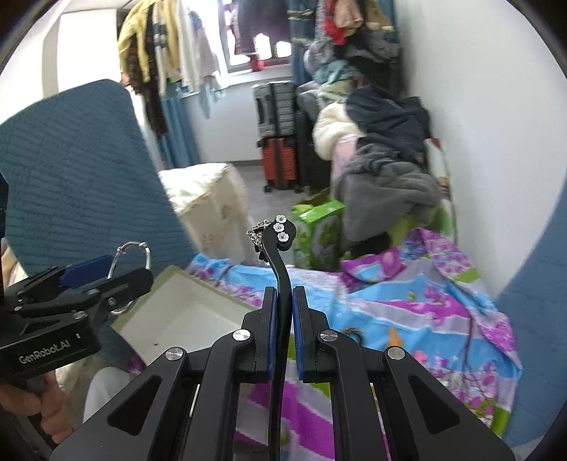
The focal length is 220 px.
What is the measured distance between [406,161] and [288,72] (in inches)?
60.59

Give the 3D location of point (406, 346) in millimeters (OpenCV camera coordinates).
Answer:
(220, 193, 300)

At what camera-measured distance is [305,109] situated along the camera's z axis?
1235mm

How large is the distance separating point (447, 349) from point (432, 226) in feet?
1.652

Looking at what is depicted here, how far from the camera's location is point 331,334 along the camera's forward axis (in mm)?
77

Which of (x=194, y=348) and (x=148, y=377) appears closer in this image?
(x=148, y=377)

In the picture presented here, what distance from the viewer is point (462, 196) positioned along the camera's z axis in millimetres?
563

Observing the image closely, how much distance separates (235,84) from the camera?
1710 mm

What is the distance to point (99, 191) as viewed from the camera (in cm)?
27.4

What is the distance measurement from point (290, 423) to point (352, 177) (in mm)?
705

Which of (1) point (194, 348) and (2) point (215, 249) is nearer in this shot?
(1) point (194, 348)

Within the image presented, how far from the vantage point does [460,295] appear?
36.0 centimetres

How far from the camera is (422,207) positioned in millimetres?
518

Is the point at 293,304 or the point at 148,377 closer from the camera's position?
the point at 148,377

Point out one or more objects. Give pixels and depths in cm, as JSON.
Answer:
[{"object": "black hair stick", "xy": [274, 257], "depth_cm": 12.8}]

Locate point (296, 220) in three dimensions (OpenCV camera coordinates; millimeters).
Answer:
(55, -59, 802)

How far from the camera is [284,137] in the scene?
1.431 m

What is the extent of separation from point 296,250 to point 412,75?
1212 mm
